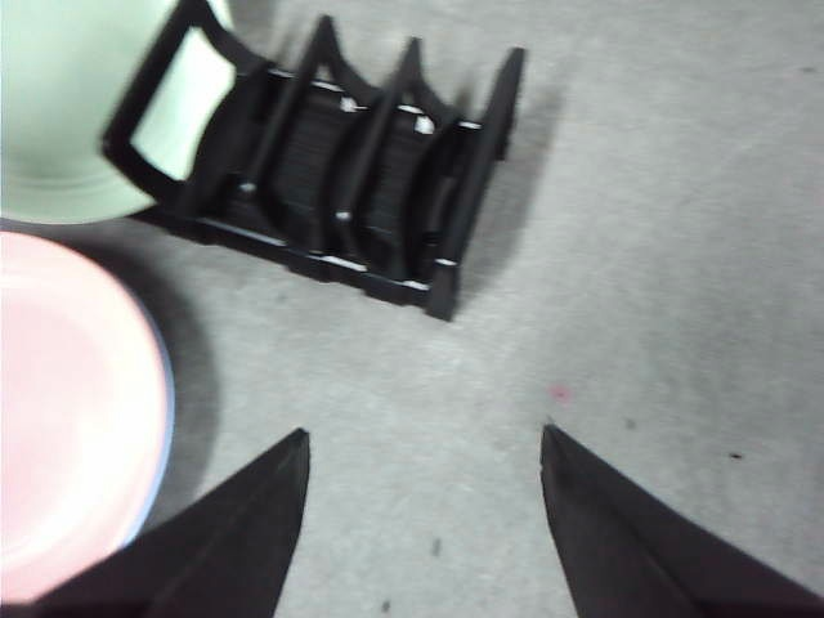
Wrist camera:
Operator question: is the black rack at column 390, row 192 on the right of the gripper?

No.

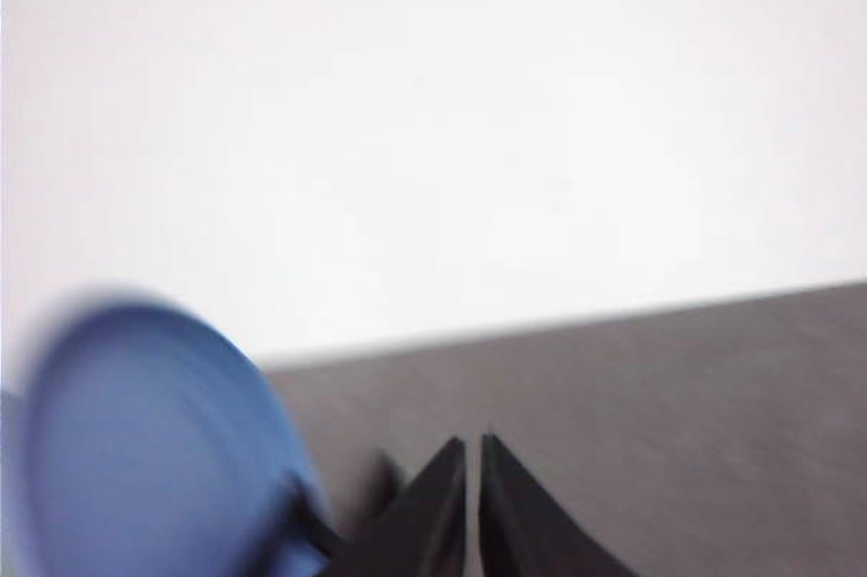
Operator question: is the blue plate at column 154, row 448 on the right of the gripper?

No.

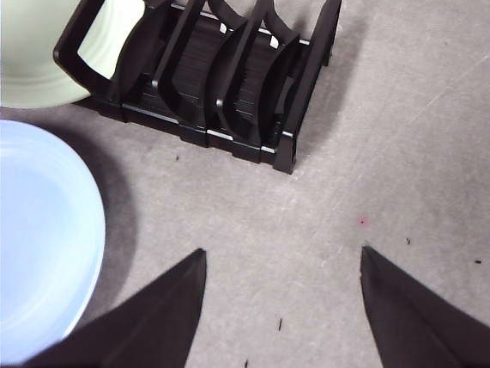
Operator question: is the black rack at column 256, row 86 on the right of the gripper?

No.

